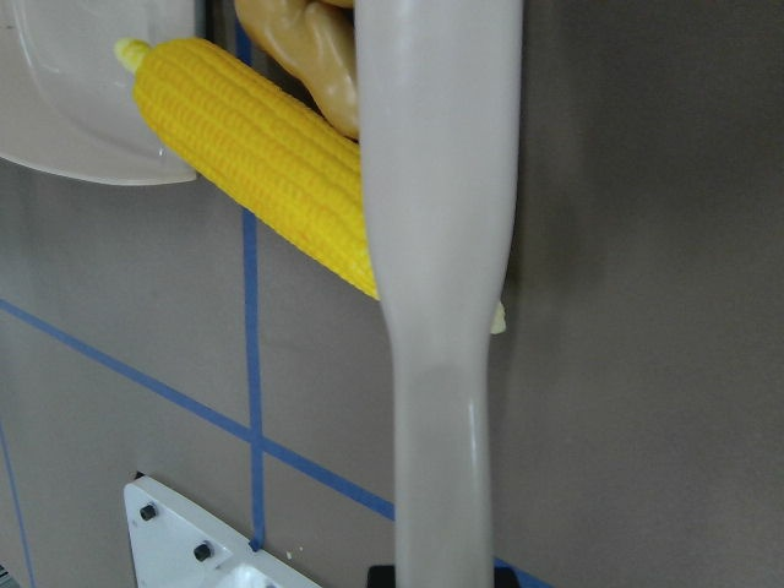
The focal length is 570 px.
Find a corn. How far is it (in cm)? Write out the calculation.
Pixel: (246, 135)
Opposite edges: (229, 194), (299, 103)
Size in pixels = √((299 − 229)² + (194 − 103)²) = 115 px
Actual size ≈ 4.4 cm
Distance from the camera = focal length × actual size ÷ size in pixels = 570 × 4.4 ÷ 115 = 21.8 cm
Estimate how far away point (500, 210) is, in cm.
12.9
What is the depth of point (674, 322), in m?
0.185
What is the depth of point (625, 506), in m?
0.210
